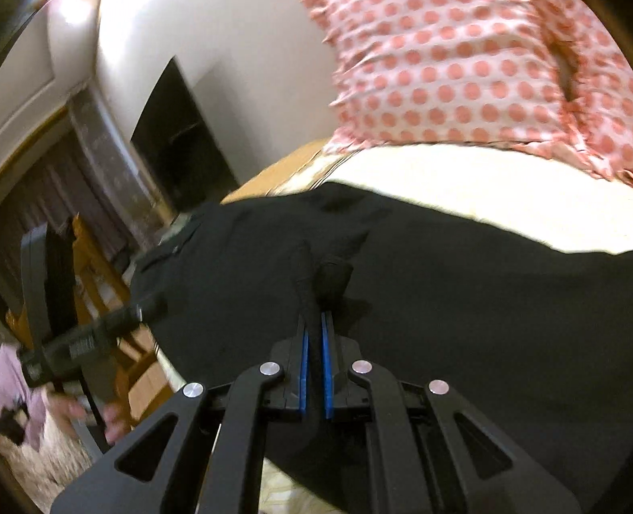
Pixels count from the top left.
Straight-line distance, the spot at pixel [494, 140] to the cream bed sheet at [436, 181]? 0.150 m
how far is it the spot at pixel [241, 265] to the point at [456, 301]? 0.201 m
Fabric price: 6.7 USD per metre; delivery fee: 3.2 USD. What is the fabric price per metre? The fabric costs 6.7 USD per metre.
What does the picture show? A gripper reaches over a black cloth spread on a bed with pink polka-dot pillows, while a hand and another dark device are visible at the left.
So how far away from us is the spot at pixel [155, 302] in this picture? 0.134 m
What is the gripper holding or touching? A pinched fold of black fabric.
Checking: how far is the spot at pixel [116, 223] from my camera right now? 2.512 m
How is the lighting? Warm, fairly dim indoor light.
